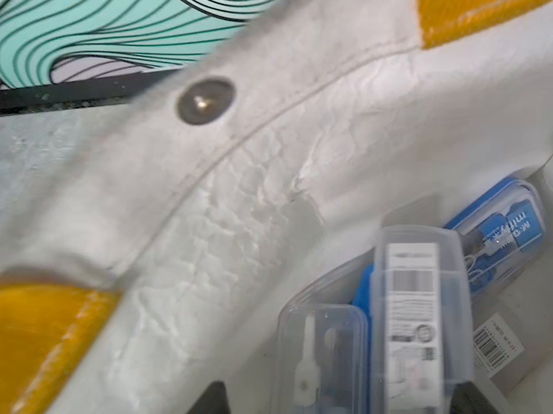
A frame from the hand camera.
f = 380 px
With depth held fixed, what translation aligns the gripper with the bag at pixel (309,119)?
Left 0.006m / up 0.059m.
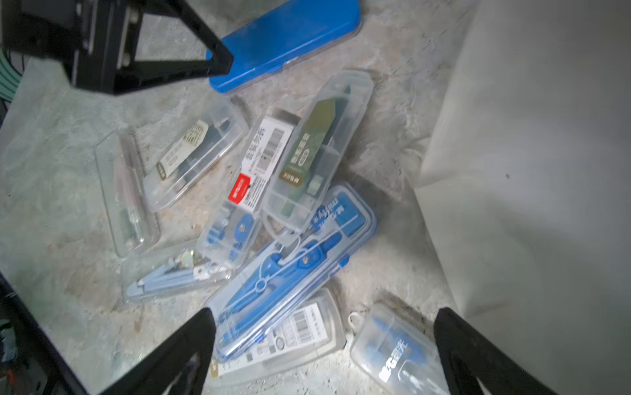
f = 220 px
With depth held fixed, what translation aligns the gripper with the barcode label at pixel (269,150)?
Left 0.045m / up 0.034m.
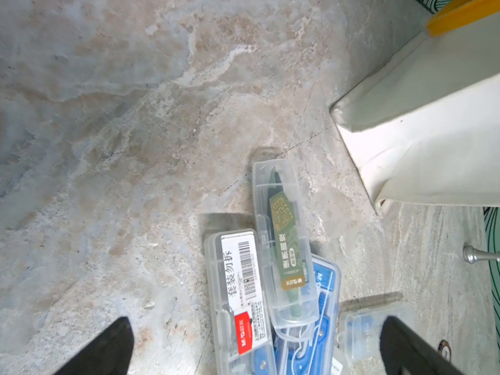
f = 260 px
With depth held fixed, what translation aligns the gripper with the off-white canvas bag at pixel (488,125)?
Right 0.209m / up 0.026m.
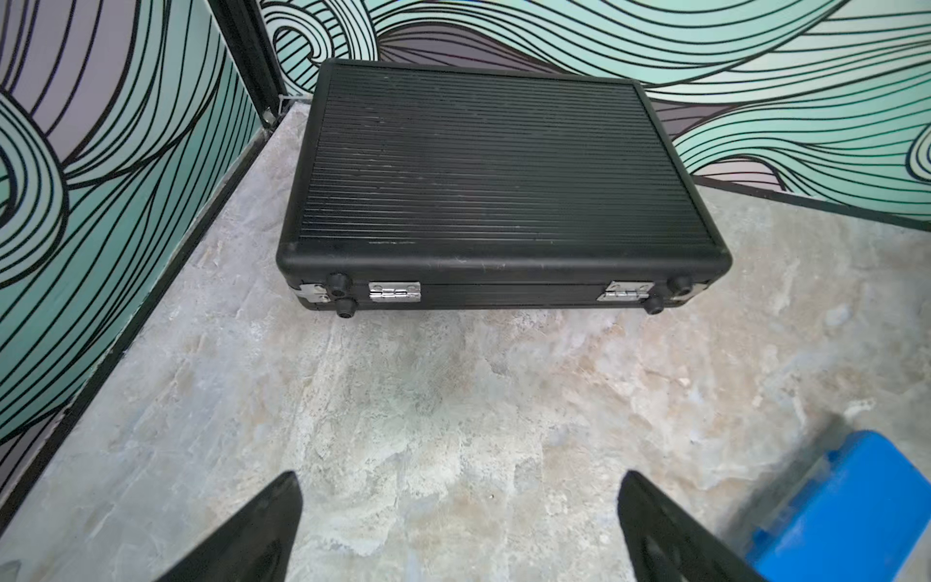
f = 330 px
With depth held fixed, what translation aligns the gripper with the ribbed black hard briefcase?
Right 0.025m / up 0.054m.
